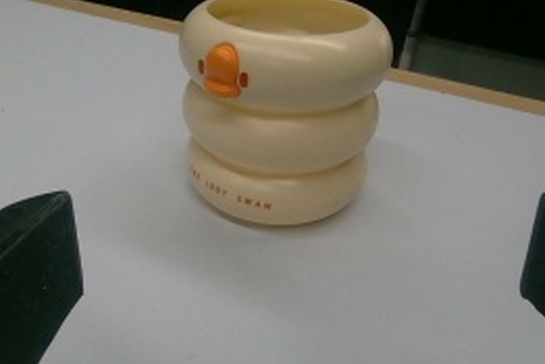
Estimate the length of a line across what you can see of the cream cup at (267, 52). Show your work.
Real size ~ 9.5 cm
Edges: (182, 52), (392, 52)
Size in pixels = 392 - 182 = 210 px
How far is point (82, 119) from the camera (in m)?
0.32
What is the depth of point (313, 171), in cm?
21.6
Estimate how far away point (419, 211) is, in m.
0.26
